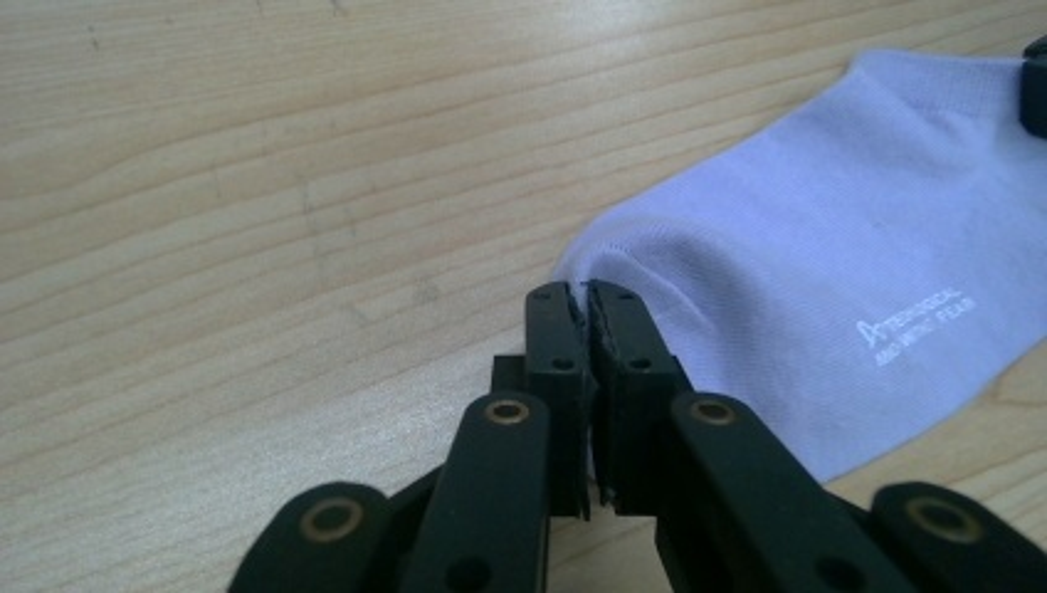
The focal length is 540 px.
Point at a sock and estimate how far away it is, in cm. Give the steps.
Position in the image: (830, 258)
Edges: (764, 132), (940, 418)
Size in pixels = √((940 - 764)² + (418 - 132)²) = 336 px
Real size ≈ 8.2 cm
Depth = focal length × real size / size in pixels = 540 × 8.2 / 336 = 13.2 cm
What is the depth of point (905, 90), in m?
0.16
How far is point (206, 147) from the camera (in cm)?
13.2
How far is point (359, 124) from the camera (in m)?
0.14
